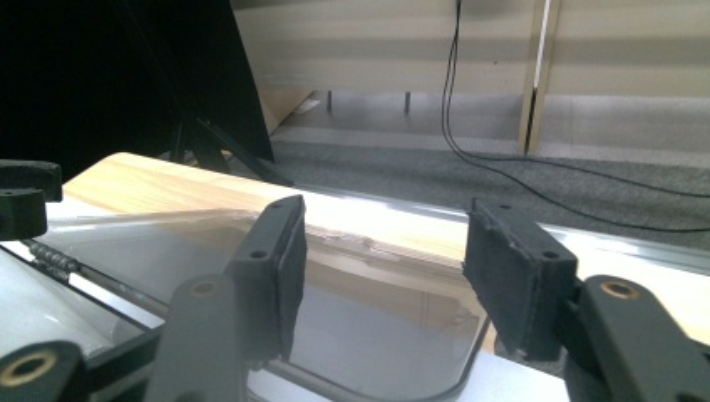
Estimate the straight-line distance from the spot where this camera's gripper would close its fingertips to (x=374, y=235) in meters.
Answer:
0.187

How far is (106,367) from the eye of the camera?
0.055 metres

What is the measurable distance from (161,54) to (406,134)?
3.198 feet

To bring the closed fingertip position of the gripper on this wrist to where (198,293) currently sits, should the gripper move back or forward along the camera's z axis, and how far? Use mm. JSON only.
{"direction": "back", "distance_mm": 48}

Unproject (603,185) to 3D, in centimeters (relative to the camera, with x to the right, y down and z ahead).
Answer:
(80.5, -4.9, 116.6)

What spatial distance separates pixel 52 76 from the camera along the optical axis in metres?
1.046

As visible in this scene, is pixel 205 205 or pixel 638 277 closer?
pixel 638 277

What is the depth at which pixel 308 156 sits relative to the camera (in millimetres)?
1617

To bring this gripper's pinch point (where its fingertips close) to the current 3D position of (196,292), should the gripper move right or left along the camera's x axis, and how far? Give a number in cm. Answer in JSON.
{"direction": "left", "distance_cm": 3.7}

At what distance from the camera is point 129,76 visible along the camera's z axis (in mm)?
1234

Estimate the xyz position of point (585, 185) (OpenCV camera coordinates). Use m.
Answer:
(0.754, -0.049, 1.180)

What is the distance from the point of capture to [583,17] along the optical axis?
3.247 ft

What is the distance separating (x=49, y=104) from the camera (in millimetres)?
1054

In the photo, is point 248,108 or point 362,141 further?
point 362,141

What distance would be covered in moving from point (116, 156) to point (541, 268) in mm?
554

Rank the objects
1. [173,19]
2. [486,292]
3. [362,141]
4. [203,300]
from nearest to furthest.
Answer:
1. [203,300]
2. [486,292]
3. [173,19]
4. [362,141]

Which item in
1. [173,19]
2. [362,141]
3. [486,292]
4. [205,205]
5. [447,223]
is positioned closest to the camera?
[486,292]

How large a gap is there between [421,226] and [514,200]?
1.009 meters

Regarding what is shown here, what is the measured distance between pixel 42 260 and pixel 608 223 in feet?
4.121

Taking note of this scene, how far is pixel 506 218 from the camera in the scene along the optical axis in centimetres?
8.3

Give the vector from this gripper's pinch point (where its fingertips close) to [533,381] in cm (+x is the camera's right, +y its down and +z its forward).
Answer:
(7.7, 8.0, 6.1)

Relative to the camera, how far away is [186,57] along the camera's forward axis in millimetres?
1232

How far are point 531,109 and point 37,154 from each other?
154.4 centimetres

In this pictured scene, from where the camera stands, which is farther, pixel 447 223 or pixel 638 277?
pixel 447 223

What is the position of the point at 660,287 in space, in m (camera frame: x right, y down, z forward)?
(0.186, 0.053, 0.219)

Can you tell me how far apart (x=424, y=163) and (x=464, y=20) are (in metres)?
0.516

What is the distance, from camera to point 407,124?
164.6cm
